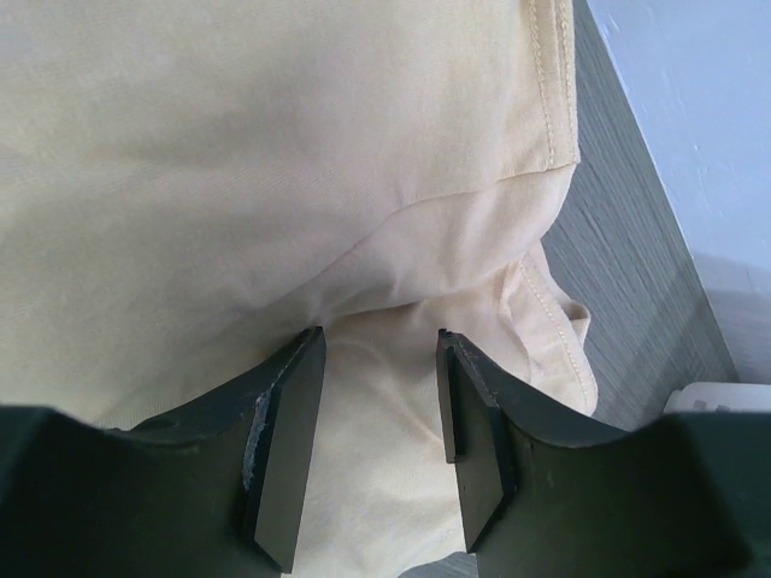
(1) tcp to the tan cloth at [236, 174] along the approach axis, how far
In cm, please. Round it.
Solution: Around 2 cm
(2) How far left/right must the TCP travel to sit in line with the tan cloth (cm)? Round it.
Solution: 4 cm to the left
